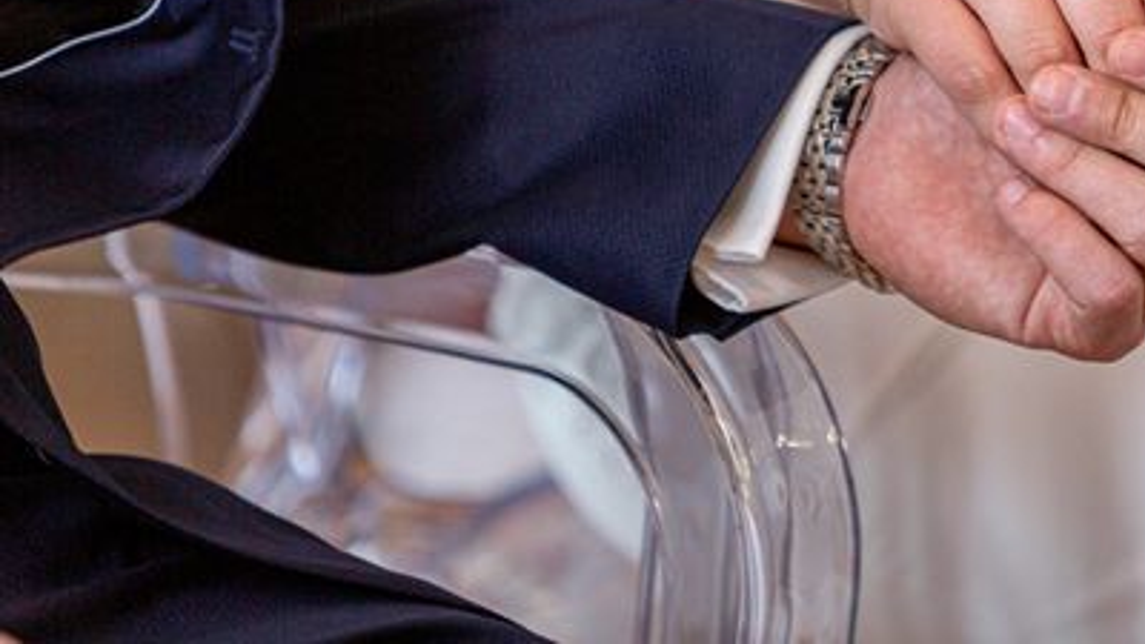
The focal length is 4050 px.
Length of the straight line joining the white shirt cuff seen at column 762, row 204 and point column 711, row 299? (Unit: cm) Just the number. 3
distance camera the white shirt cuff
(Unit: cm) Just the number. 127
How far is point column 376, row 50 from where the picture was taken? (Unit: cm) Just the number. 130
How far back from the lens is point column 207, row 373? (Unit: cm) Just the number. 141
